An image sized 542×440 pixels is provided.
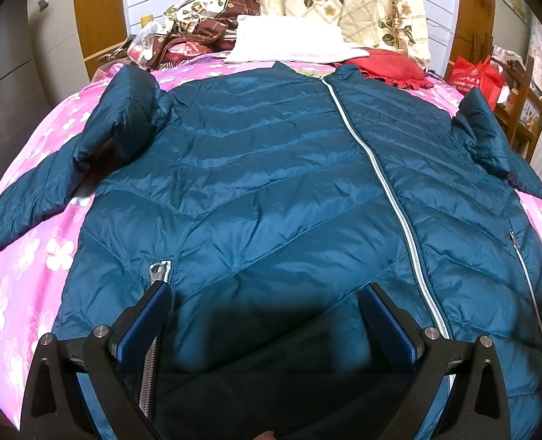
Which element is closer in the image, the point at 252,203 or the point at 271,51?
the point at 252,203

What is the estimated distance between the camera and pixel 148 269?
12.8 cm

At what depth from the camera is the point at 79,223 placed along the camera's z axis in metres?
0.17

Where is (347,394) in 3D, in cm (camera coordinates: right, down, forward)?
(3.7, 8.4, 8.1)

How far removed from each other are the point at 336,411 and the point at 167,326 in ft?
0.33

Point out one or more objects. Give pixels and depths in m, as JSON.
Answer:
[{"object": "teal jacket", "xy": [269, 174], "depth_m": 0.172}, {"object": "pocket zipper", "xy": [157, 268], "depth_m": 0.129}, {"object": "main zipper", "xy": [380, 174], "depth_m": 0.185}]

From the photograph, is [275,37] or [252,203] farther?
[275,37]

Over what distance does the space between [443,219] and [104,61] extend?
3.780 feet

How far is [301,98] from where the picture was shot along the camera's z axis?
11.47 inches

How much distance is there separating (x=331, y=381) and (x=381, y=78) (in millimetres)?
653

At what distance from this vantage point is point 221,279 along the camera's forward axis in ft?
0.42

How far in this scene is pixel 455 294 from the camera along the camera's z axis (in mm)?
110

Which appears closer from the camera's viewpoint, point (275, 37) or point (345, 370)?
point (345, 370)

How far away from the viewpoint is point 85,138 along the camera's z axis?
15.0cm

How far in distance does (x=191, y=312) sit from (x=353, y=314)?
0.09 meters

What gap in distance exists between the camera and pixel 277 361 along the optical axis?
9.7 centimetres

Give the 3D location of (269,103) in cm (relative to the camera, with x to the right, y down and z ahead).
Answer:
(-0.1, -15.8, 27.9)

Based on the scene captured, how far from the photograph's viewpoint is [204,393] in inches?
3.27
